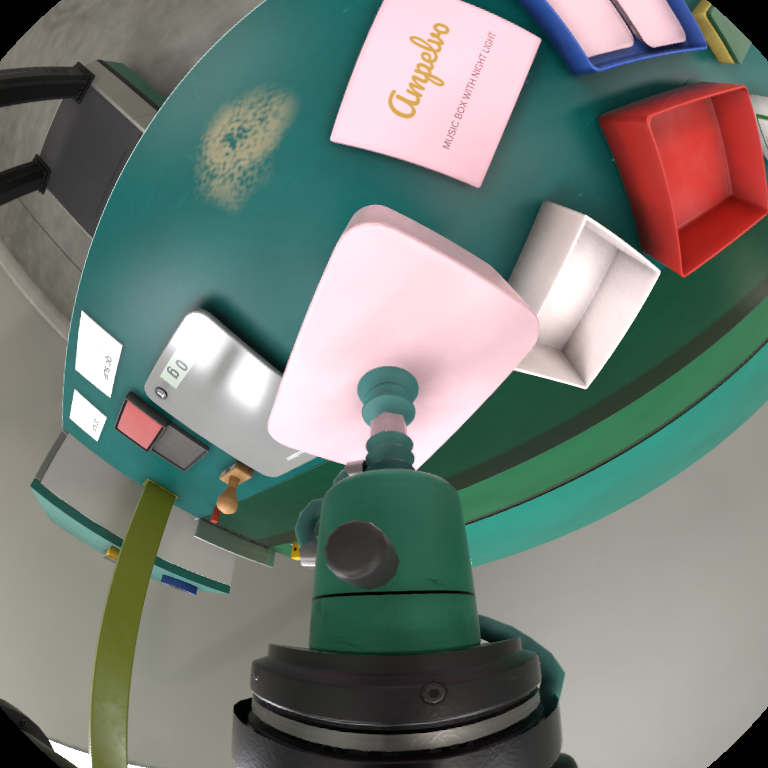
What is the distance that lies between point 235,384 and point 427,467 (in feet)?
0.898

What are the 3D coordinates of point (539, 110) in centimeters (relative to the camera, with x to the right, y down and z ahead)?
(11.4, -20.0, 13.5)

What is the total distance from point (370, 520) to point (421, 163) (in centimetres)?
20.0

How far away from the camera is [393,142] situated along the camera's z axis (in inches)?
5.88

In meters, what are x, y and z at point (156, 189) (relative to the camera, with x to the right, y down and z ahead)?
(-0.189, -0.161, 0.163)

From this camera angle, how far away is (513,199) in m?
0.186

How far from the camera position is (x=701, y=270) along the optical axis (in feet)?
0.644

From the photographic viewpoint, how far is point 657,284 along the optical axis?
0.718 ft

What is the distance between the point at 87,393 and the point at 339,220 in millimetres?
467

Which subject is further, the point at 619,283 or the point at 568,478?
the point at 568,478

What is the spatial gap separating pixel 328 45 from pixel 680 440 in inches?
32.48

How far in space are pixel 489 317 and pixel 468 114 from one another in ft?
0.503

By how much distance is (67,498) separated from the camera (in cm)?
37.4

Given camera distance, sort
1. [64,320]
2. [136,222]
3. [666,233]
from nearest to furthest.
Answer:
[666,233] → [136,222] → [64,320]

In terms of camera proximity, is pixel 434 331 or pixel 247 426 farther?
pixel 247 426

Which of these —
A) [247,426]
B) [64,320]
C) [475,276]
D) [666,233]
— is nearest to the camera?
[475,276]

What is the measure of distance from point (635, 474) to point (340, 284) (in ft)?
2.416

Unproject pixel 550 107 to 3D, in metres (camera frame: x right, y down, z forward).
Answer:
(0.123, -0.204, 0.131)

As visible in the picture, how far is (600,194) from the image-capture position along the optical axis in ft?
0.564

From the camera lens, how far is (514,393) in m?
0.319

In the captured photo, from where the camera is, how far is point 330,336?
0.105 m

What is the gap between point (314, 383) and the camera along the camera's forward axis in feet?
0.390
